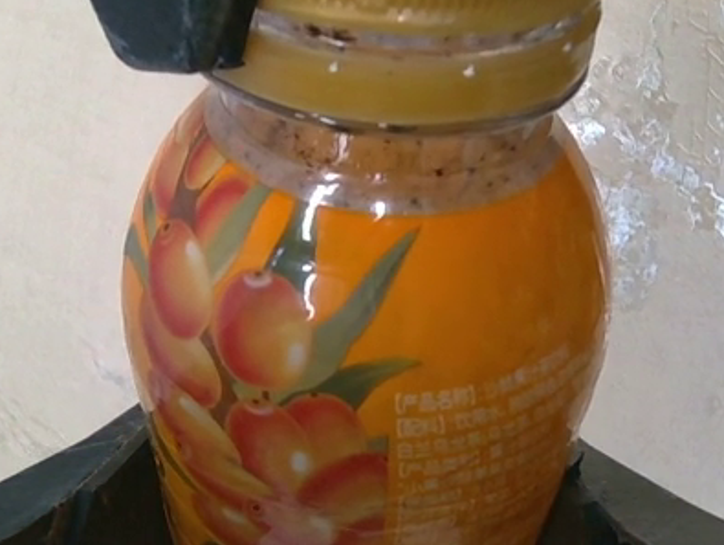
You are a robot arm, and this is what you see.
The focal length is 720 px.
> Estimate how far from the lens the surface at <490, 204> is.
Roughly 0.066 meters from the viewpoint.
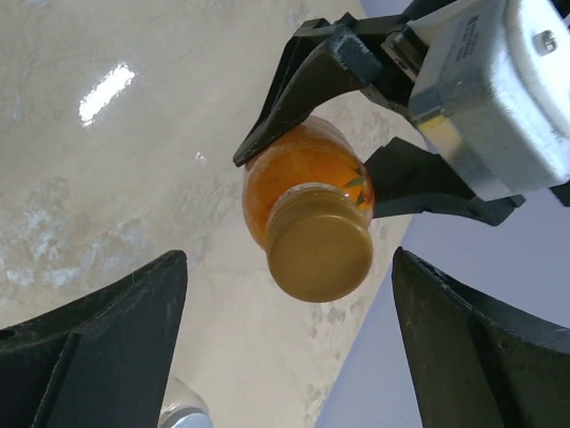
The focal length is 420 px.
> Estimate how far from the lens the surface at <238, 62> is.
Roughly 0.497 meters from the viewpoint.
